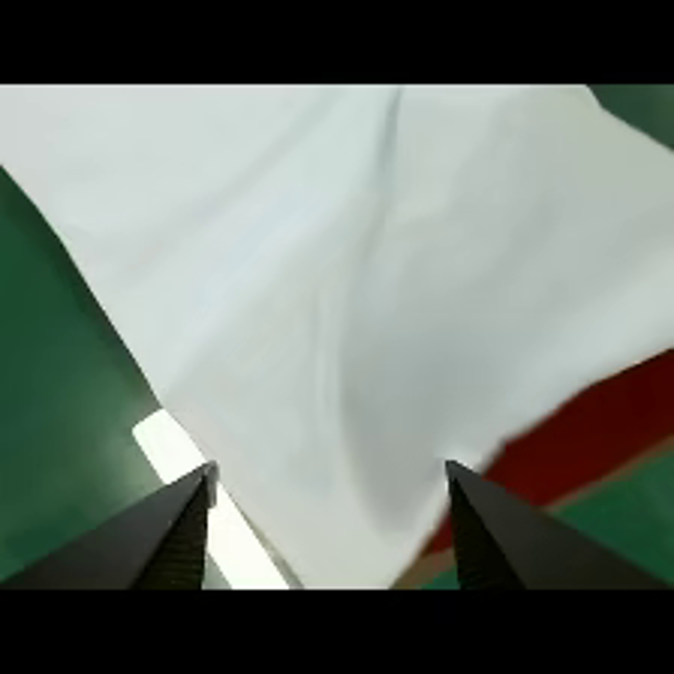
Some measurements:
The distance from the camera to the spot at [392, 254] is 33 centimeters.
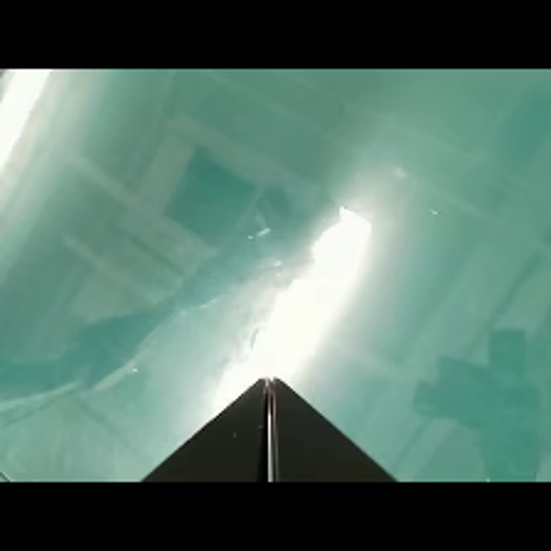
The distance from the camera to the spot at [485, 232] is 34 centimeters.
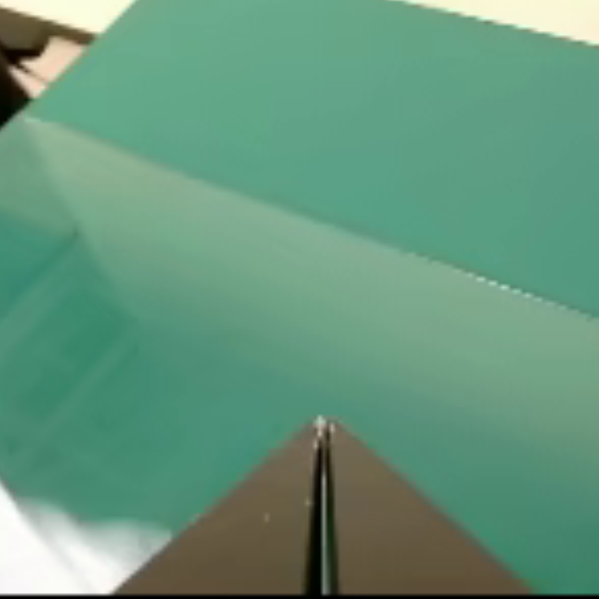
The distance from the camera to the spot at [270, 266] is 80 centimeters.
